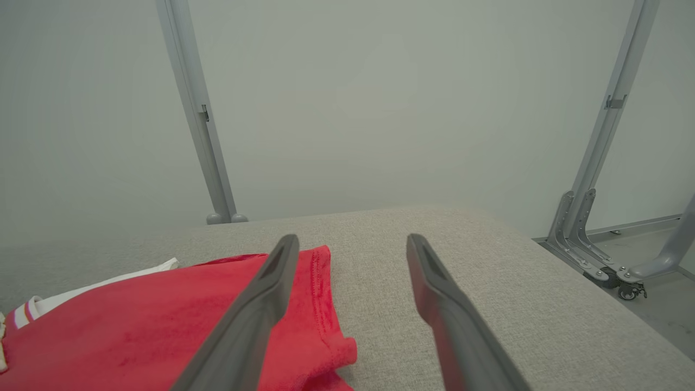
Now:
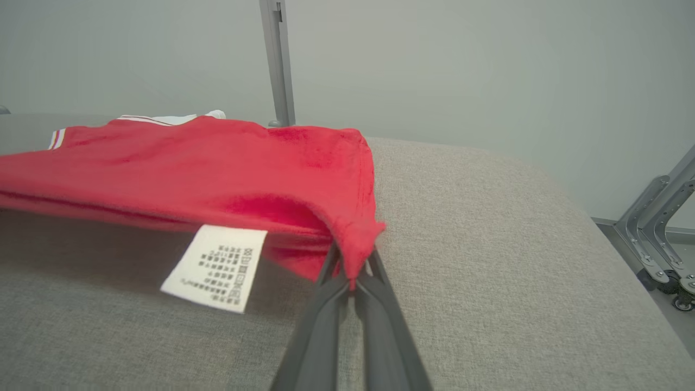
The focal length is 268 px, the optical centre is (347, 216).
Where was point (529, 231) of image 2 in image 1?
[505, 276]
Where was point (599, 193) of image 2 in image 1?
[524, 217]
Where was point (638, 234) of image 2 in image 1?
[568, 243]
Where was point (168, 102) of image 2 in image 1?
[85, 216]
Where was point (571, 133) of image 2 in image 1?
[487, 174]
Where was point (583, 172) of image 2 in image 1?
[507, 203]
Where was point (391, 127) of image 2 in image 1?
[334, 199]
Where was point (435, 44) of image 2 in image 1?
[358, 123]
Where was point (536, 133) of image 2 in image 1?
[460, 180]
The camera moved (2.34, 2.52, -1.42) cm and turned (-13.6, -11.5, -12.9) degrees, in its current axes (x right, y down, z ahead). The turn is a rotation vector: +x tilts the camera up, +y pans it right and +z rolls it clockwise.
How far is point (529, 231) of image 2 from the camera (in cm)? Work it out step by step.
Same point in image 1: (505, 276)
Lens distortion: small
Without the rotation = (505, 276) rotated by (13.6, 11.5, 12.9) degrees = (566, 259)
Parallax in x = 566 - 529 = 37 px
Pixels from centre = 566 - 347 = 219 px
Depth = (focal length * move right - pixels from centre * move ahead) / parallax = (268 * 2.34 - 219 * (-1.42)) / 37 = (627.12 - (-310.98)) / 37 = 938.1 / 37 = 25.4 cm
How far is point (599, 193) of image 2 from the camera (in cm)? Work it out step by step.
Same point in image 1: (524, 217)
Lens distortion: too large to triangulate
Depth by eye ≈ 68.3 cm
